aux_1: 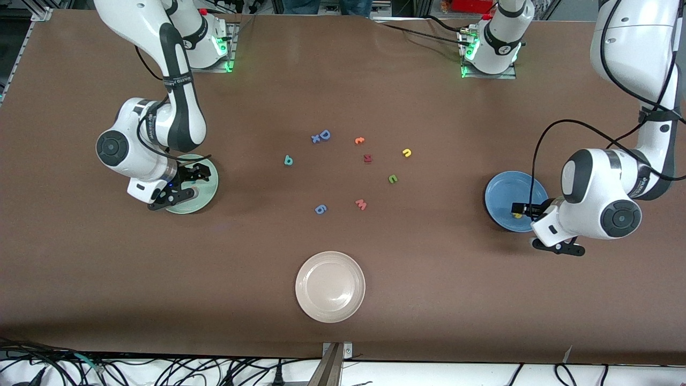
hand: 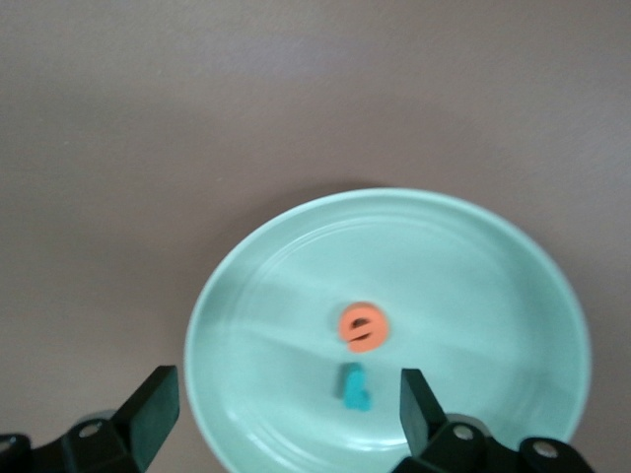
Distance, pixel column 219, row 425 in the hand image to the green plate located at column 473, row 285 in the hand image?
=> 15.8 centimetres.
